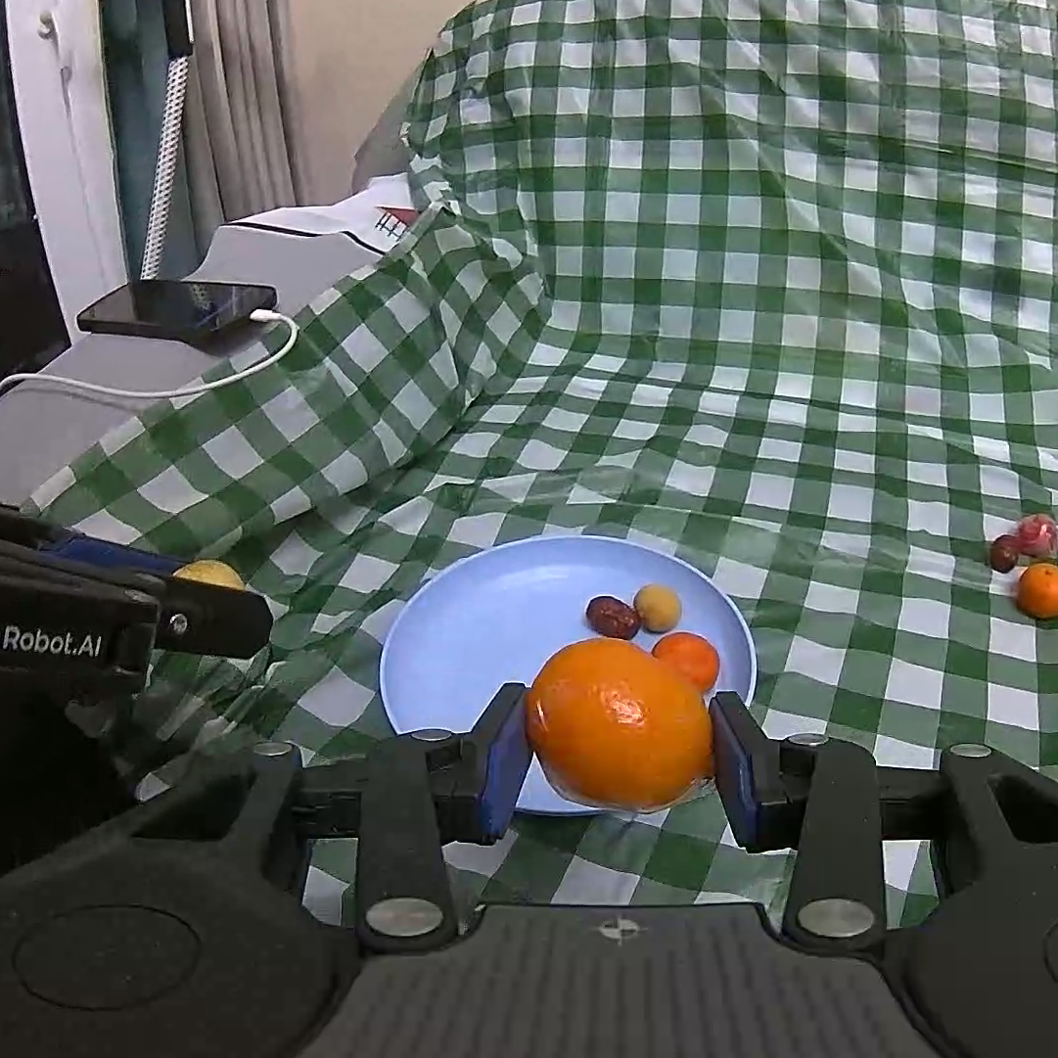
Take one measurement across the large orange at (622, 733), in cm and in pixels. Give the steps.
True span: about 3.3 cm
Edge pixels: (622, 637), (622, 809)
Span in pixels = 809 - 637 = 172 px
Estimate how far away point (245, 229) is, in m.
0.558
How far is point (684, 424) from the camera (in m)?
0.615
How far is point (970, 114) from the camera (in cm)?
56.5
